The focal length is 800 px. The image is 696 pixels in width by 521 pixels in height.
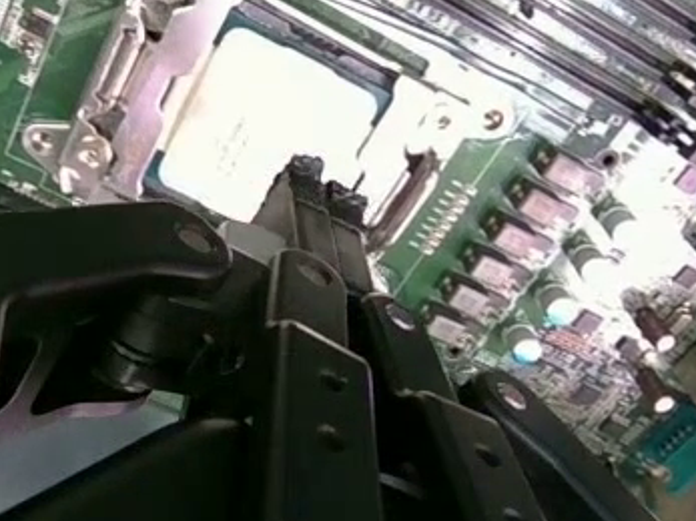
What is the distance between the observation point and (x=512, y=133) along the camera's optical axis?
199 millimetres

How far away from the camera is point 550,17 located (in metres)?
0.18

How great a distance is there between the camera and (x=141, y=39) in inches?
6.79

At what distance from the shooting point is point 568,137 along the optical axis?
0.660 feet

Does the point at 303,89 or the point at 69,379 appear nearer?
the point at 69,379

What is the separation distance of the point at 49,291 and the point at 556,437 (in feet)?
0.24

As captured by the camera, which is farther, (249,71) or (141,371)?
(249,71)

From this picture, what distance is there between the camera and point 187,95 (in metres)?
0.18

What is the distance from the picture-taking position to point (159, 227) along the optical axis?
10.8 centimetres

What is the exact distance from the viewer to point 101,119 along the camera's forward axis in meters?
0.18

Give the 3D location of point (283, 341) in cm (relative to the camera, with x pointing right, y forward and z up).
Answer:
(-0.8, 9.5, -1.0)

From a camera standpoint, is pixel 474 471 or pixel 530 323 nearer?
pixel 474 471

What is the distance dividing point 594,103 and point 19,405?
0.15 m

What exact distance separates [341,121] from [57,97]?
68mm

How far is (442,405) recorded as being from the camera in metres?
0.10

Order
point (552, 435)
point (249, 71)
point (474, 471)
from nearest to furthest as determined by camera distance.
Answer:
point (474, 471) < point (552, 435) < point (249, 71)

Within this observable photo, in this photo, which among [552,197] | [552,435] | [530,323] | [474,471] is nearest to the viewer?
[474,471]

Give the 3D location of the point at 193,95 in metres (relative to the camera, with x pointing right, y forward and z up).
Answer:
(-0.035, 0.178, 0.038)

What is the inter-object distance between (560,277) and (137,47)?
0.12 meters

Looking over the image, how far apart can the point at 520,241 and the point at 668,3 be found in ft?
0.20

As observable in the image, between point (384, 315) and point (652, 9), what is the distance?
0.353 ft

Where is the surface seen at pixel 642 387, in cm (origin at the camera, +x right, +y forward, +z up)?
(8.3, 23.8, -3.6)

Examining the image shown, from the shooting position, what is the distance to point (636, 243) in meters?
0.21
